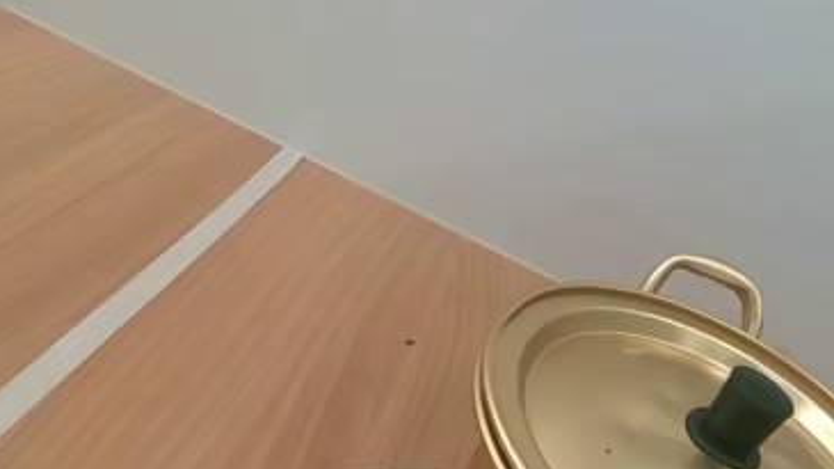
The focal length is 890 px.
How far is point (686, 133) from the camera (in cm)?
44.6
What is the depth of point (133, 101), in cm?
46.3
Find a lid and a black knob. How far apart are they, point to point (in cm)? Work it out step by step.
Lid: at (677, 456), depth ~ 27.2 cm
Black knob: at (752, 406), depth ~ 27.1 cm
Difference in the image plane ~ 2.8 cm
Depth difference = 27.2 - 27.1 = 0.1 cm
Total distance = sqrt(difference in the image plane**2 + depth difference**2) = sqrt(2.8**2 + 0.1**2) = 2.8 cm
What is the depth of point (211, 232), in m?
0.398
